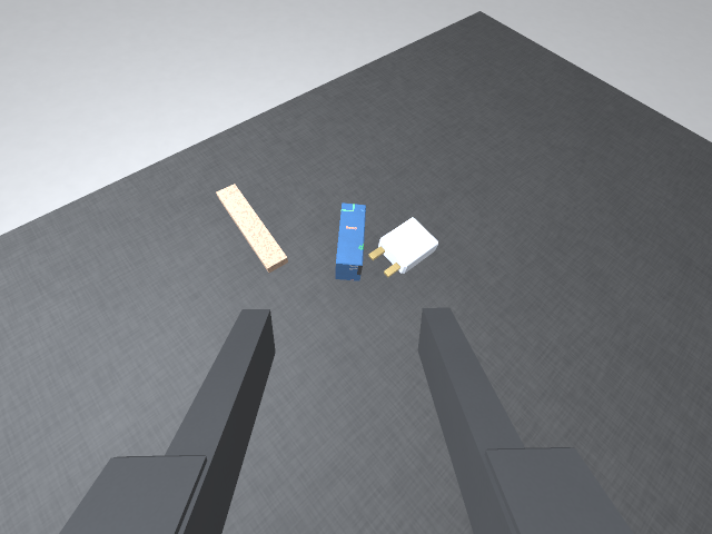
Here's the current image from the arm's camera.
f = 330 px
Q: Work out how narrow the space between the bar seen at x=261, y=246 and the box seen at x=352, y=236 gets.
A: 4.5 centimeters
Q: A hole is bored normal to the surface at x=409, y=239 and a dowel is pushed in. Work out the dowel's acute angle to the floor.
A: 90°
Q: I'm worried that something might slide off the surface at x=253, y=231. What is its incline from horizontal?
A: 1°
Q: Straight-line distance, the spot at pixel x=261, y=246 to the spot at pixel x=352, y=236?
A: 8.5 centimeters
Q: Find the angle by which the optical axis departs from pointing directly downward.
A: 28°
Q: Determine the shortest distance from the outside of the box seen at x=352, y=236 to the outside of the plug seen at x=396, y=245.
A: 0.7 centimeters
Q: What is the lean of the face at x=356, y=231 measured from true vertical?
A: 90°
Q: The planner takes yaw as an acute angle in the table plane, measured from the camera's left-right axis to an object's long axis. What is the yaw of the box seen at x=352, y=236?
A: 87°
